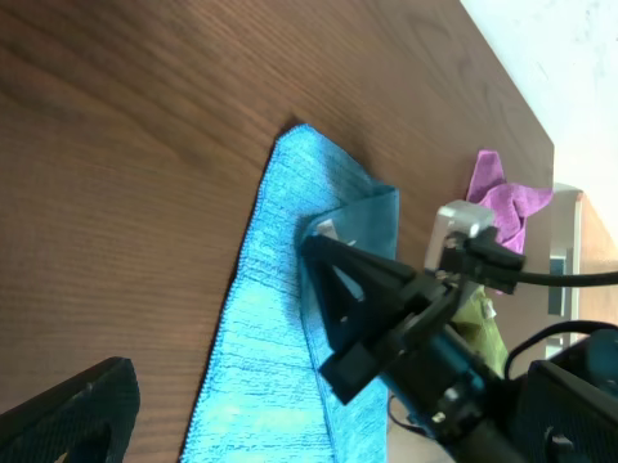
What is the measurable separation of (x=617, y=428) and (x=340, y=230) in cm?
28.9

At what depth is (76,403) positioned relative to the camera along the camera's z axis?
0.248 feet

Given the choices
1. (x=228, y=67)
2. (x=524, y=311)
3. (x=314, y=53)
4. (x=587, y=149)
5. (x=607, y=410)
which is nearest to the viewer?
(x=607, y=410)

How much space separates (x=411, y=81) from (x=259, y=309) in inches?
12.43

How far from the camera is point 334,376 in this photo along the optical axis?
25.1 cm

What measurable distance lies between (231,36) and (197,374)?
0.220 meters

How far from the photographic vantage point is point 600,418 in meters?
0.066

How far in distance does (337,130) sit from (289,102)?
0.201 ft

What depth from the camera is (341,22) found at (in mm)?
369

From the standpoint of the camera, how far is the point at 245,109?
11.36 inches

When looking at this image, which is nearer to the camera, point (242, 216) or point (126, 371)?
point (126, 371)

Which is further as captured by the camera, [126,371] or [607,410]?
[126,371]

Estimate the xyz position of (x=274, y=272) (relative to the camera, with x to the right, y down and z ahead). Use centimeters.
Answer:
(-2.4, 2.9, 30.4)

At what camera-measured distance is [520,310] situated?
0.775m

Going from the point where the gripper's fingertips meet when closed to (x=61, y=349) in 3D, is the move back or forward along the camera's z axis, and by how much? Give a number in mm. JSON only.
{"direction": "forward", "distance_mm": 110}

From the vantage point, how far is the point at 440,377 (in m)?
0.239

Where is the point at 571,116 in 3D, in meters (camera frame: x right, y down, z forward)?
(0.548, -0.241, 0.848)

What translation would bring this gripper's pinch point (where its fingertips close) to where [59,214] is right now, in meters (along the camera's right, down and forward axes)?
(-0.122, -0.042, 0.109)

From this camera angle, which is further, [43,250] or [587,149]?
[587,149]

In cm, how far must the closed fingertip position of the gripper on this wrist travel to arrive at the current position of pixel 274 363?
22.0

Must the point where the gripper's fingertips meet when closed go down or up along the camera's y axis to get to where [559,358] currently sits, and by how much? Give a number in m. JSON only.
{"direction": "down", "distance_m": 0.025}

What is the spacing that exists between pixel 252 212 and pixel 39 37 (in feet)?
0.494

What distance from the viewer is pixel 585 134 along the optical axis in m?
0.911

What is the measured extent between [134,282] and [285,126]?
0.157 meters

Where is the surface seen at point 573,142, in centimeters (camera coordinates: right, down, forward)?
(62.2, -21.0, 95.3)

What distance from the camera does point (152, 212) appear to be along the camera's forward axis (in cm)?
24.0

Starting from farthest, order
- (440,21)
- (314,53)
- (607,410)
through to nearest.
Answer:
(440,21), (314,53), (607,410)
